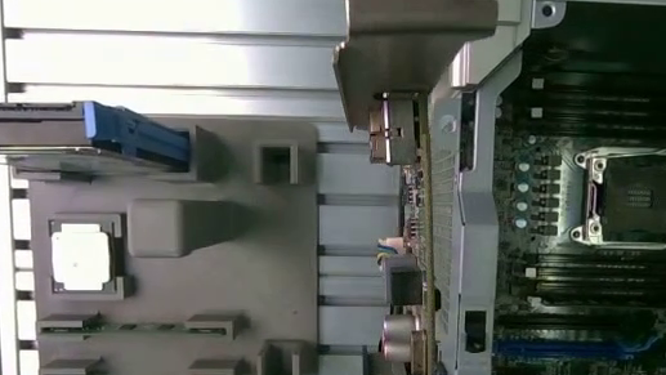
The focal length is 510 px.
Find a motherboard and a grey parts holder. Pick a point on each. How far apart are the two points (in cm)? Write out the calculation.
Motherboard: pixel (638, 182), depth ~ 37.6 cm
Grey parts holder: pixel (220, 295), depth ~ 39.4 cm
Offset in the image plane ~ 32.8 cm
Depth offset = 39.4 - 37.6 = 1.8 cm
Straight-line distance = sqrt(offset in the image plane**2 + depth offset**2) = sqrt(32.8**2 + 1.8**2) = 32.8 cm
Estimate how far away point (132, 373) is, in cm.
39.7
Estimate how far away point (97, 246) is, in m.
0.372
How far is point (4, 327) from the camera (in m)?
0.398
